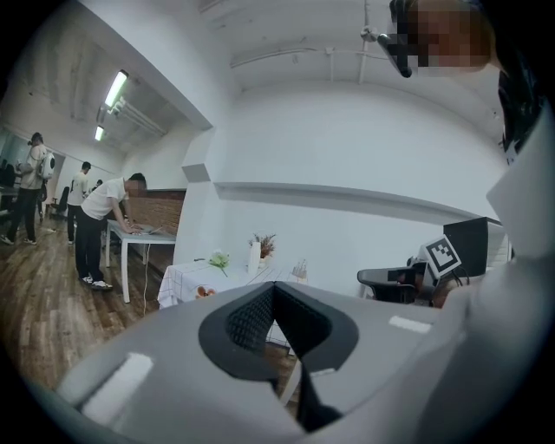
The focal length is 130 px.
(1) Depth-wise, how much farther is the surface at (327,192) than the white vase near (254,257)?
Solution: 344 mm.
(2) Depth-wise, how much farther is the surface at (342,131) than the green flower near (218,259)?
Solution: 243 mm.
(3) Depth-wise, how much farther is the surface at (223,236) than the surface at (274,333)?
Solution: 936 mm.
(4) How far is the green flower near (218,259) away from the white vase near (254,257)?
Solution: 239 mm.
